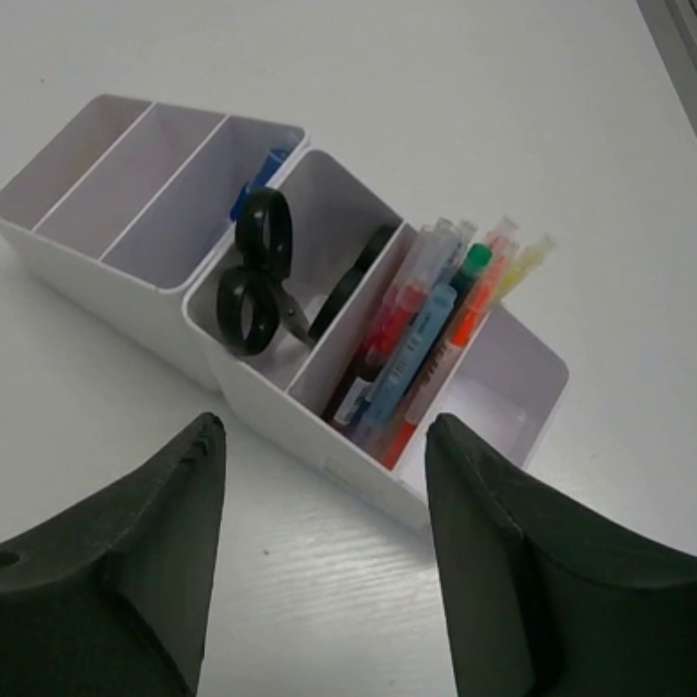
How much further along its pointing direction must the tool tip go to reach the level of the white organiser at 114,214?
7.9 inches
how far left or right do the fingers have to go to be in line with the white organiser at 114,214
Left by 4.3 inches
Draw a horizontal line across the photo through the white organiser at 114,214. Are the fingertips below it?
Yes
